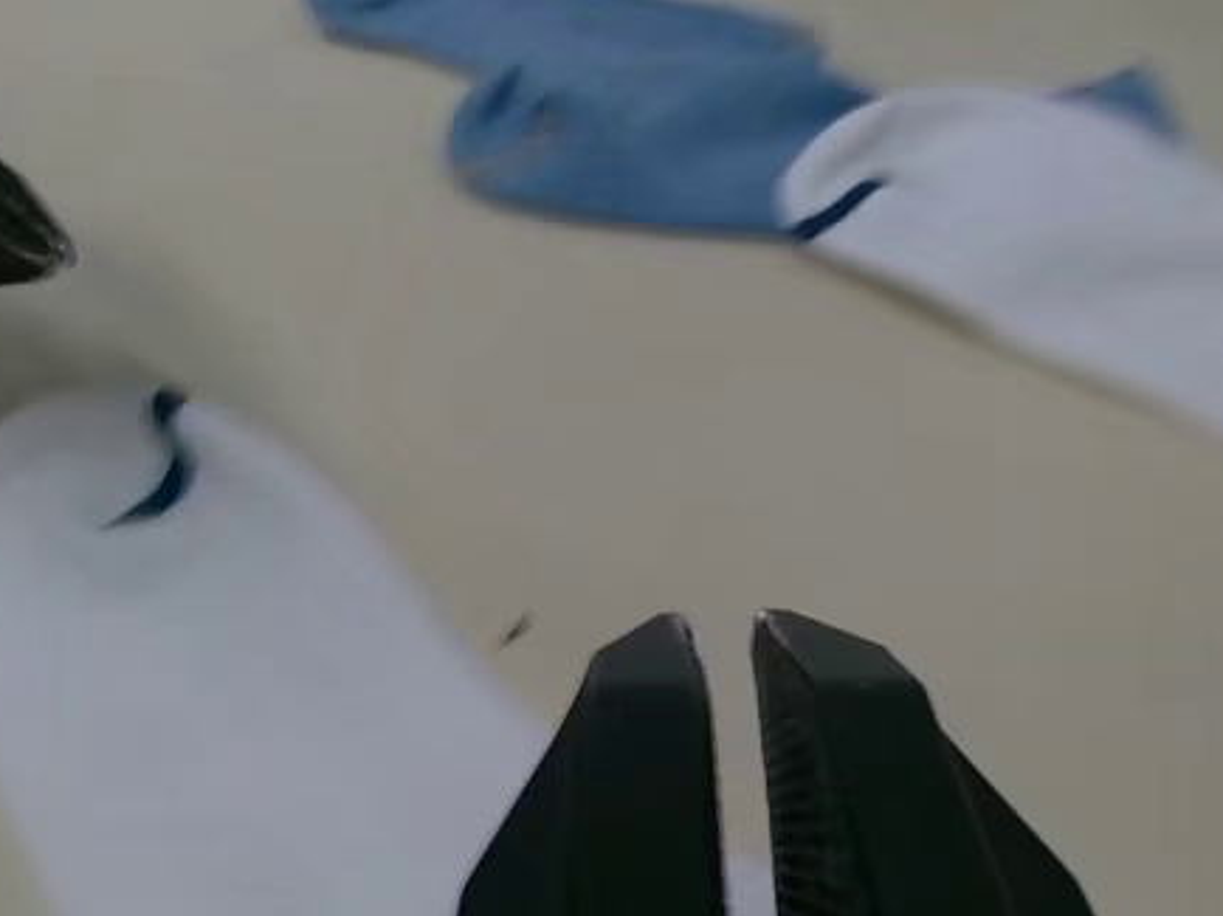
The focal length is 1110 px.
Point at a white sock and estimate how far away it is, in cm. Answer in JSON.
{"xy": [255, 765], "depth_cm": 18.6}
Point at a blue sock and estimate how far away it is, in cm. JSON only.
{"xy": [624, 102], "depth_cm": 32.3}
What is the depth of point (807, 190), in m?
0.290
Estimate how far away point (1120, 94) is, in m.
0.305
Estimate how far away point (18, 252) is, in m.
0.214
